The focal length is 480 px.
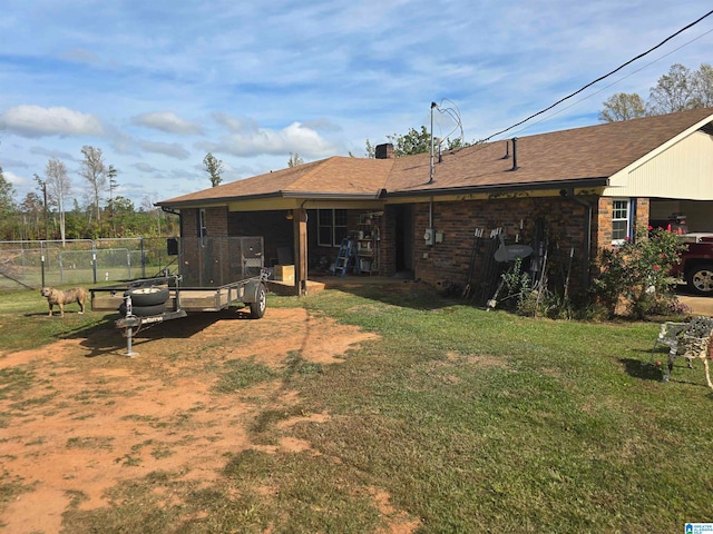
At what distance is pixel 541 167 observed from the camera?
11.2 meters

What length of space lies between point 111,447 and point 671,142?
11842 mm

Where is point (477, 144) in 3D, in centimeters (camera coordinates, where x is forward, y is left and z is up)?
(1720, -430, 438)

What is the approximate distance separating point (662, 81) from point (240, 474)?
40.9 meters

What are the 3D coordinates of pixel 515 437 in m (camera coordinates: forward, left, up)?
(4.42, -1.45, -1.57)

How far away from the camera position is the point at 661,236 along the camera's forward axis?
992cm

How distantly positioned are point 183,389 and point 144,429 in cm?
123

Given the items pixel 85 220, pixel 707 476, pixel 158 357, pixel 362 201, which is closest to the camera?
pixel 707 476

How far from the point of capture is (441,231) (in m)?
13.2

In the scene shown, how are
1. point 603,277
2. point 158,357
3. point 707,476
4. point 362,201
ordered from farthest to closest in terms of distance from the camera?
point 362,201, point 603,277, point 158,357, point 707,476

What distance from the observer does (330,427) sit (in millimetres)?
4703

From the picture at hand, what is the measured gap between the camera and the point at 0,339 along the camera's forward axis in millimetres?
8719

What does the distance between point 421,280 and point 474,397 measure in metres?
8.62

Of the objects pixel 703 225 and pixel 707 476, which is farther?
pixel 703 225

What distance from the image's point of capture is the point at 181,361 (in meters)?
7.28

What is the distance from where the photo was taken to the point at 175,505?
3.44 metres

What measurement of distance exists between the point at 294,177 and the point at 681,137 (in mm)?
10325

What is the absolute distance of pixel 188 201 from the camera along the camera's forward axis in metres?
18.1

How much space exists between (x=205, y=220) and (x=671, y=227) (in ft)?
50.8

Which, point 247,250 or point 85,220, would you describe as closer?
point 247,250

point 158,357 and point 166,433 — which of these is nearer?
point 166,433

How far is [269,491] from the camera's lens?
3613 millimetres

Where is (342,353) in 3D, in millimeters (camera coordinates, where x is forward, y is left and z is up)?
(7383, 213, -1320)
